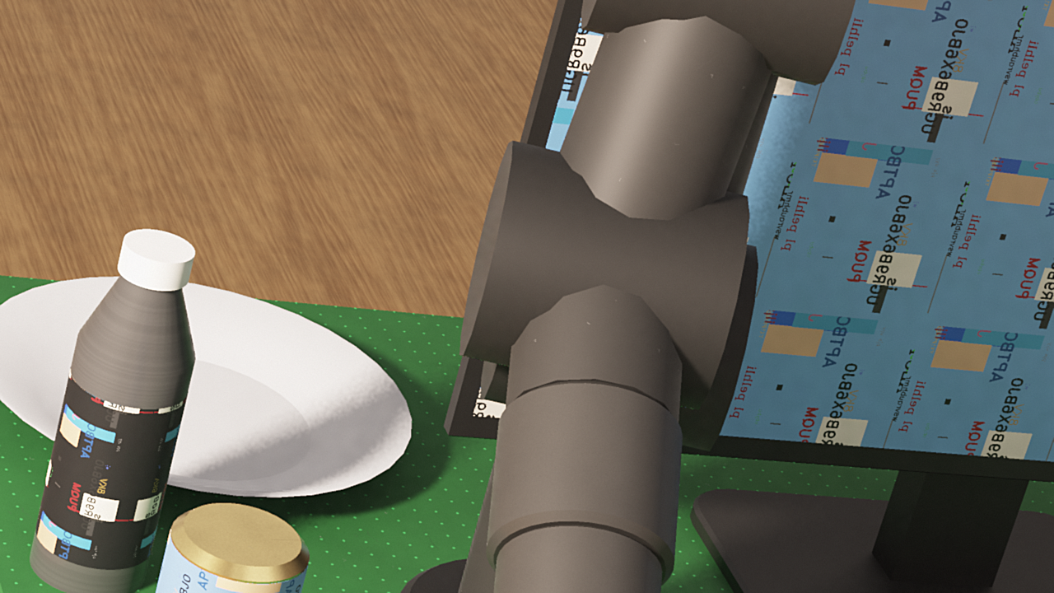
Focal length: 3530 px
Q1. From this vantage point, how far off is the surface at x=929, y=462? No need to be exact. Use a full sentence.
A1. The z-distance from the camera to the surface at x=929, y=462 is 5ft.

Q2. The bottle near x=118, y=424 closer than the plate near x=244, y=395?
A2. Yes

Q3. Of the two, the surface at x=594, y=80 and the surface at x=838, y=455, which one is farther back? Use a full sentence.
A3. Comparing the surface at x=838, y=455 and the surface at x=594, y=80, the more distant object is the surface at x=838, y=455.

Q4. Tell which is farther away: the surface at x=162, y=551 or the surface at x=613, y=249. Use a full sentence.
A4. Of the surface at x=162, y=551 and the surface at x=613, y=249, the camera is farther from the surface at x=162, y=551.

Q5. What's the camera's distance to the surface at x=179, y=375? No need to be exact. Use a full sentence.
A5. The estimated depth of the surface at x=179, y=375 from the camera is 5ft.

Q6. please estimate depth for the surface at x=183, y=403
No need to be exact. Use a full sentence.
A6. Relative to the camera, the surface at x=183, y=403 sits at a depth of 5ft.

